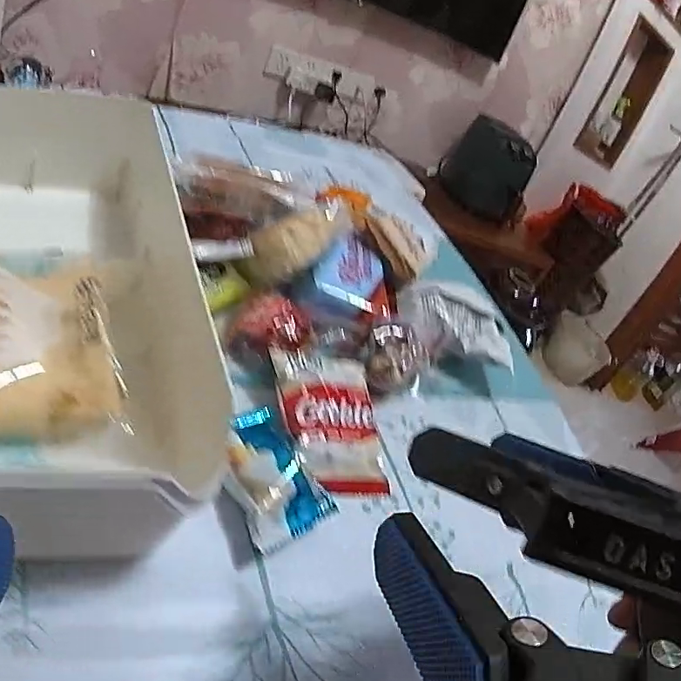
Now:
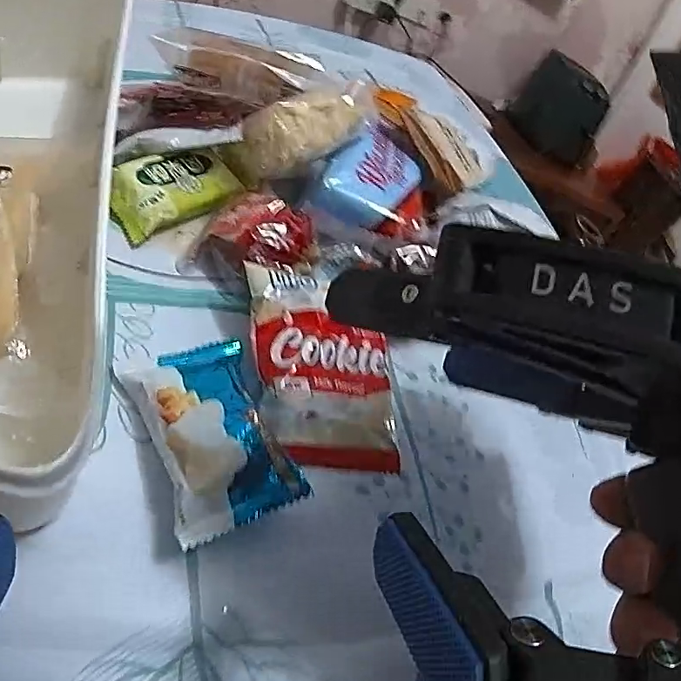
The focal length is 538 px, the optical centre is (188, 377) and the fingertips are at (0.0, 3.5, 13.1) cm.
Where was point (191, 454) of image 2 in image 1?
[258, 487]
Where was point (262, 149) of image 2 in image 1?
[271, 263]
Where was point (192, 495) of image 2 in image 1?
[263, 516]
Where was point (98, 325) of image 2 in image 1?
[220, 406]
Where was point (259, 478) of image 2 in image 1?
[304, 502]
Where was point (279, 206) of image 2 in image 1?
[288, 307]
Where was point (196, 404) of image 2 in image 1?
[253, 453]
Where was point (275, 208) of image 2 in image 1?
[286, 309]
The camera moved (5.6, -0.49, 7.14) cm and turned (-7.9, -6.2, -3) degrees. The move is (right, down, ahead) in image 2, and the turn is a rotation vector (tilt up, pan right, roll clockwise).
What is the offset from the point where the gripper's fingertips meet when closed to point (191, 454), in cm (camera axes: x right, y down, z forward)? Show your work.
Same point in image 1: (258, 487)
Lens distortion: small
With the camera's turn undone = (258, 487) rotated by (7.9, 6.2, 3) degrees = (312, 418)
Shift in x = 312 - 191 = 121 px
Pixels from centre = 312 - 188 = 124 px
Depth = (focal length · move right - pixels from centre · move ahead) / shift = (538 · 5.6 - 124 · 7.14) / 121 = (3012.8 - 885.36) / 121 = 2127.44 / 121 = 17.6 cm
Right of the camera = (x - centre x) · depth / focal length = (191 - 188) · 17.6 / 538 = 0.1 cm
Down from the camera = (y - centre y) · depth / focal length = (454 - 377) · 17.6 / 538 = 2.5 cm
Offset = (right, down, depth) - fingertips = (0.1, 2.5, 17.6) - (0.0, 3.5, 13.1) = (0.1, -1.0, 4.5) cm
Would closing now pinch that exact spot? no
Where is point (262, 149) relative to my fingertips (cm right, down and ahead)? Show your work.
Same point in image 1: (271, 263)
Lens distortion: large, but it mostly cancels out here
With the camera's turn undone = (271, 263) rotated by (7.9, 6.2, 3) degrees = (345, 185)
Shift in x = 345 - 262 = 83 px
Pixels from centre = 345 - 188 = 157 px
Depth = (focal length · move right - pixels from centre · move ahead) / shift = (538 · 5.6 - 157 · 7.14) / 83 = (3012.8 - 1120.98) / 83 = 1891.82 / 83 = 22.8 cm
Right of the camera ≈ 3.4 cm
Down from the camera ≈ -10.4 cm
Offset = (right, down, depth) - fingertips = (3.4, -10.4, 22.8) - (0.0, 3.5, 13.1) = (3.4, -13.9, 9.7) cm
Would closing now pinch that exact spot? no
